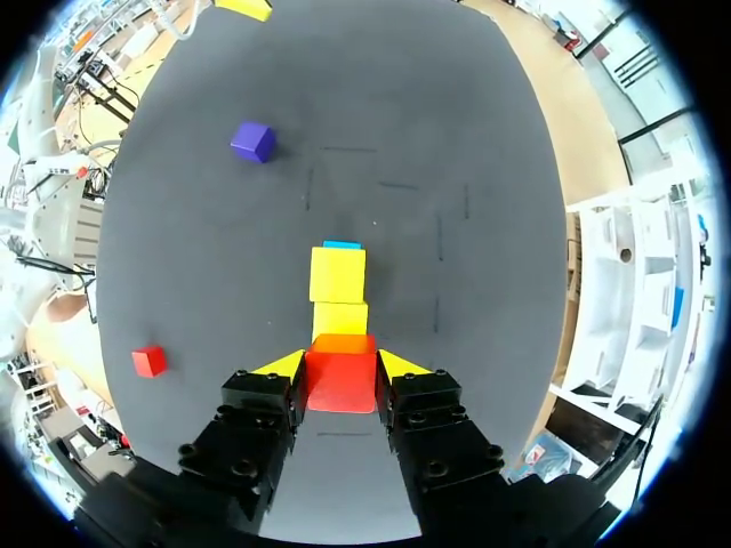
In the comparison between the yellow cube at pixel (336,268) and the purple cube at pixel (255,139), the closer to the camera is the yellow cube.
